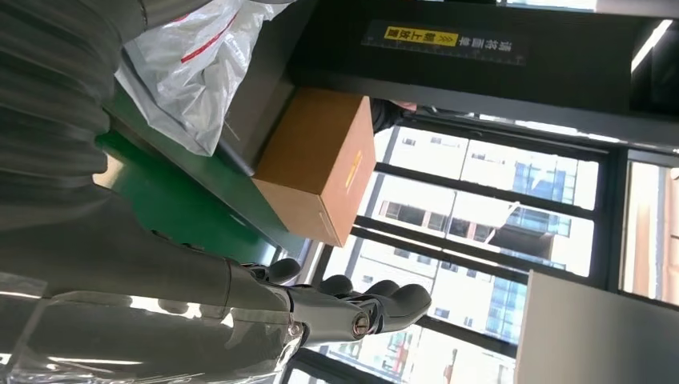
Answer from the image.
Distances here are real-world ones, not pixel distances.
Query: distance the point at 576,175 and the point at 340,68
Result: ~2.89 meters
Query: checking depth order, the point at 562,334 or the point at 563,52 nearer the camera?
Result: The closer one is the point at 563,52.
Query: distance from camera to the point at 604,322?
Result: Depth: 1.99 meters.
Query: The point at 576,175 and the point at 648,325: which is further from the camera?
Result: The point at 576,175, it's more distant.
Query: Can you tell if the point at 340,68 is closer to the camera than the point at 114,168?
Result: Nope.
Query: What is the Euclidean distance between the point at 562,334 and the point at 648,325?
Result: The distance is about 0.45 meters.
